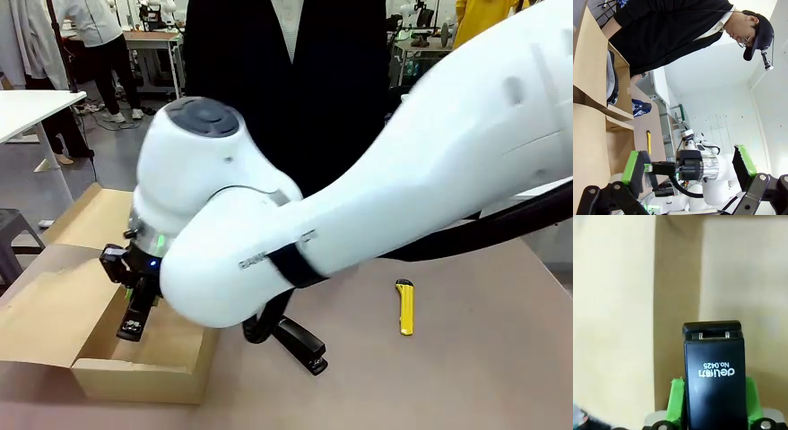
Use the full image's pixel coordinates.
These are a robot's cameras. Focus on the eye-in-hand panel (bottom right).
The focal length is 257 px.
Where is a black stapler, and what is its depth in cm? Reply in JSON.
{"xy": [713, 362], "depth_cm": 11.3}
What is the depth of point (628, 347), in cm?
23.9
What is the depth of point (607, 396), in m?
0.266
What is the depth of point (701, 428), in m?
0.113
